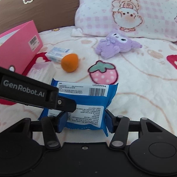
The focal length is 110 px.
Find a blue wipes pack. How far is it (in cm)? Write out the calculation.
Location: (86, 97)
Endpoints: (75, 129), (84, 83)
Apparent size = √((84 - 75)² + (129 - 83)²) = 47 px
True size ≈ 6.6 cm
Depth = focal length · true size / apparent size = 110 · 6.6 / 47 = 15.4 cm
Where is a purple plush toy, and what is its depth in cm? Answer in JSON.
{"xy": [116, 44], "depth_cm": 24.4}
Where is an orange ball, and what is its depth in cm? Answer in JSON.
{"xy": [69, 63], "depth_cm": 24.0}
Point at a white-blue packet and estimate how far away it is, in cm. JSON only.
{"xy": [58, 54], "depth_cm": 28.3}
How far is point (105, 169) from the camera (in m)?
0.039
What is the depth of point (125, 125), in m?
0.078
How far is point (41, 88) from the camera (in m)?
0.080
